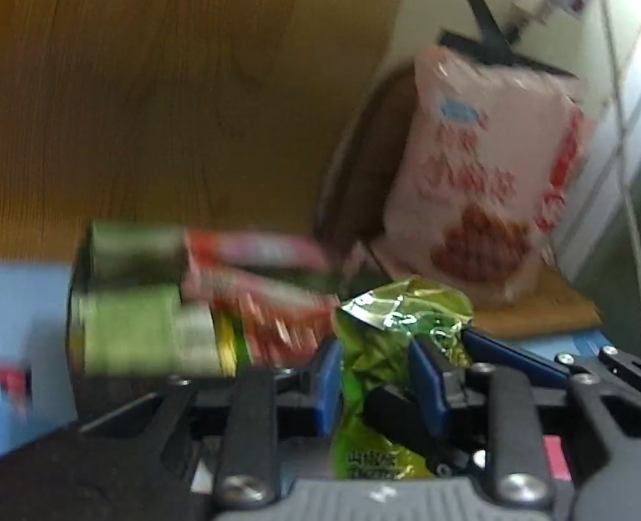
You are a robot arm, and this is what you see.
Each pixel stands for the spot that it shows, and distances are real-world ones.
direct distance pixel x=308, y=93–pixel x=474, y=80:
15 centimeters
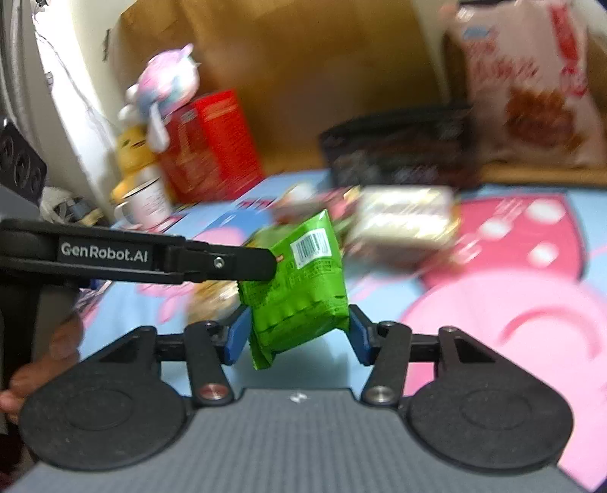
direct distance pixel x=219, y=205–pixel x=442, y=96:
44 centimeters
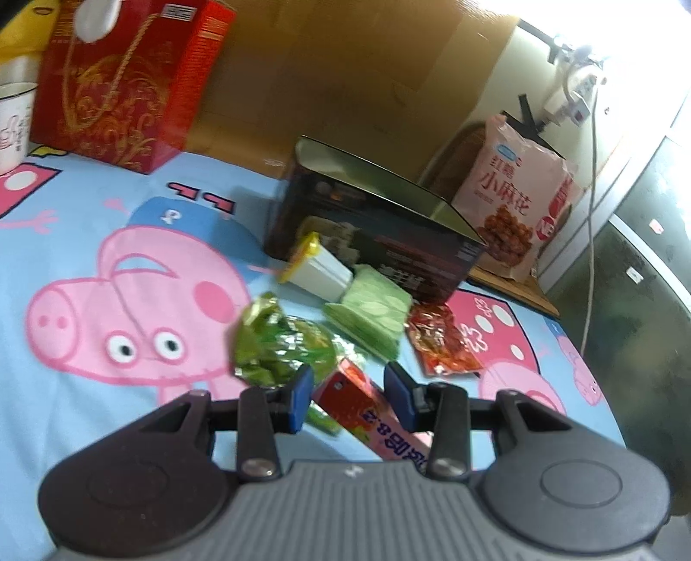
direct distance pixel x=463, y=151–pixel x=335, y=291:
37 centimeters
